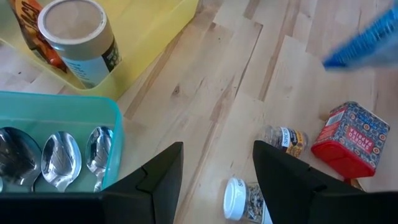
[request] Identify whether the can at column 77, row 40 is left or right of the gripper in the image.
[reply] Left.
[request] How far ahead, along the approach direction, is the can at column 77, row 40 from the gripper fingers, in cm?
[reply] Approx. 9.2 centimeters.
[request] Should the gripper go up or down in the onboard camera view so it's aimed squarely at the can at column 77, row 40?
[reply] Needs to go up.
